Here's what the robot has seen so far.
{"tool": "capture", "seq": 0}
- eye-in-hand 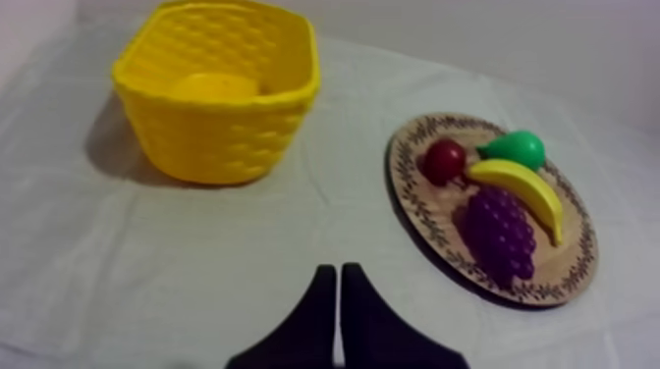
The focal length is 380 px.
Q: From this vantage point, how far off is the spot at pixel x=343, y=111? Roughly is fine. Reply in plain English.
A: 0.49 meters from the camera.
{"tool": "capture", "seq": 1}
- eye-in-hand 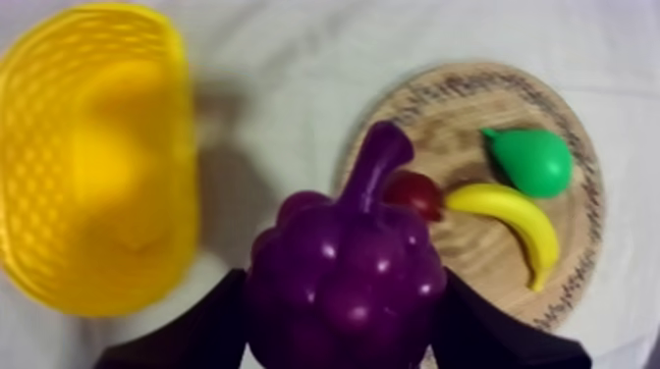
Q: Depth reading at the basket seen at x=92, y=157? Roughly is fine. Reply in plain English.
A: It's about 0.34 meters away.
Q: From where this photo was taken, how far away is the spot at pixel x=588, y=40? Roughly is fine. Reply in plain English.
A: 0.37 meters from the camera.
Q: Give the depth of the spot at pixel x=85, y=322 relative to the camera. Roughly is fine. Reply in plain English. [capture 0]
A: Its depth is about 0.24 meters.
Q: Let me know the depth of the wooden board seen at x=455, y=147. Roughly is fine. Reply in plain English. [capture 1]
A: Approximately 0.37 meters.
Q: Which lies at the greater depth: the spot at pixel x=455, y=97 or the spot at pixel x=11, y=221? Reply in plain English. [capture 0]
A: The spot at pixel x=455, y=97, by depth.
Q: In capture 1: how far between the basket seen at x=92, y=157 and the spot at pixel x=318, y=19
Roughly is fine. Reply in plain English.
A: They're about 0.27 meters apart.
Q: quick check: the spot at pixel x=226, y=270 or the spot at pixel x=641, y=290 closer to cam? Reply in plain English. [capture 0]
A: The spot at pixel x=226, y=270 is closer.
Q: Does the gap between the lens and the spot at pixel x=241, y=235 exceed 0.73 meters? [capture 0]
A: no
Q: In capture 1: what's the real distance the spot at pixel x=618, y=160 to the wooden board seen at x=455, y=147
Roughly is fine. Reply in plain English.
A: I get 0.24 meters.
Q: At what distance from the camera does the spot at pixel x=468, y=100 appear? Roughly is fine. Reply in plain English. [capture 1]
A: 0.36 meters, roughly.
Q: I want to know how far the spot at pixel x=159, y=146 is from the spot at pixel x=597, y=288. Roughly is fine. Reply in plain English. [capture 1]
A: It's about 0.53 meters.
